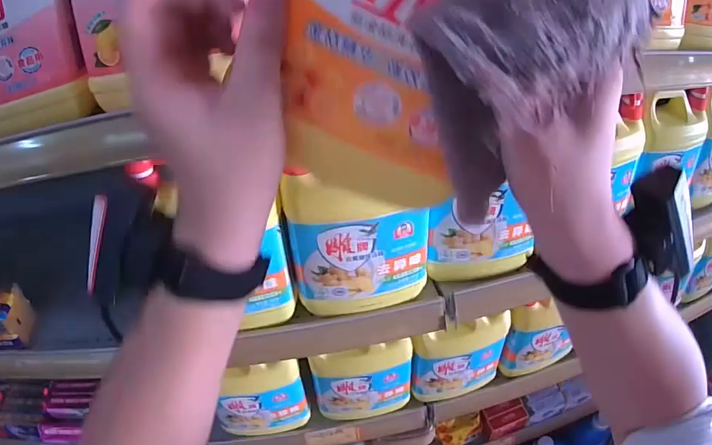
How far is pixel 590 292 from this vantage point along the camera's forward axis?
0.226 meters

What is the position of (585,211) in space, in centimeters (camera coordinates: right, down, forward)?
(10.8, -0.3, 19.6)

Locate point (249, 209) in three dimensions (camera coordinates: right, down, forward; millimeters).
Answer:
(-52, -6, 220)

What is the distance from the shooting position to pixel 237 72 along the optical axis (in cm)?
18.5

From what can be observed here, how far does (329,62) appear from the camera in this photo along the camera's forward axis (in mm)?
196

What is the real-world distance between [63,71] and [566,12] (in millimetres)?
351

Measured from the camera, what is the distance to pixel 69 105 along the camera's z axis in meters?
0.313

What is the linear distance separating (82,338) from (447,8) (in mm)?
569

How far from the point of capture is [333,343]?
1.861 ft

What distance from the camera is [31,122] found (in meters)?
0.311

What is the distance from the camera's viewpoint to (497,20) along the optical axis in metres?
0.140

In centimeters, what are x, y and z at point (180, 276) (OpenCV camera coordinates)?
(-9.1, 2.9, 22.4)

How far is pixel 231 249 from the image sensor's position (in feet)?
0.748

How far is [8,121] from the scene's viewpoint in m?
0.306

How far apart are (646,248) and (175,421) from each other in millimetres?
300
